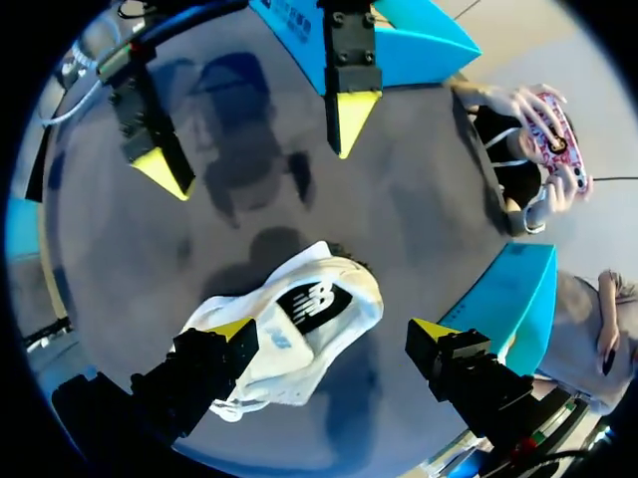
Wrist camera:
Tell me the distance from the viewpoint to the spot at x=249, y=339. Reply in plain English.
In this image, the depth of the spot at x=249, y=339 is roughly 93mm.
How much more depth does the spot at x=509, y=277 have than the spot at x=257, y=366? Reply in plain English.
From the camera, the spot at x=509, y=277 is more distant than the spot at x=257, y=366 by 130mm.
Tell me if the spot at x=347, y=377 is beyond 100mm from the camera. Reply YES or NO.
YES
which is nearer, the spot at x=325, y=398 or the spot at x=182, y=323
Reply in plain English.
Weighing the spot at x=325, y=398 against the spot at x=182, y=323 for camera distance, the nearer is the spot at x=182, y=323.
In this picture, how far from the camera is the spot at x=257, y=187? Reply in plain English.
In this image, the depth of the spot at x=257, y=187 is roughly 235mm.
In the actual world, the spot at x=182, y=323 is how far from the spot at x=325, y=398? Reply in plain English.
The spot at x=182, y=323 and the spot at x=325, y=398 are 243mm apart.
